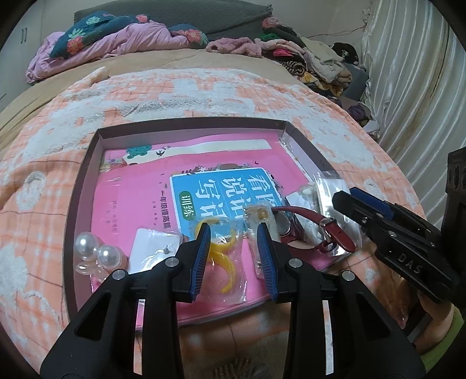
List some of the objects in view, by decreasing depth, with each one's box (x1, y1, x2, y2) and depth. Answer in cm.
pile of clothes: [206, 17, 352, 96]; 120.6 cm
clear plastic packet: [286, 183, 324, 245]; 18.3 cm
shallow box: [63, 117, 334, 324]; 18.2 cm
clear plastic packet: [313, 171, 362, 256]; 17.7 cm
pink book: [91, 132, 335, 324]; 17.2 cm
clear plastic packet: [244, 202, 280, 279]; 16.3 cm
yellow plastic hair clip: [195, 217, 236, 293]; 13.8 cm
clear plastic packet: [127, 228, 182, 274]; 13.2 cm
clear plastic packet: [190, 217, 247, 305]; 12.6 cm
red strap wristwatch: [272, 206, 356, 253]; 11.0 cm

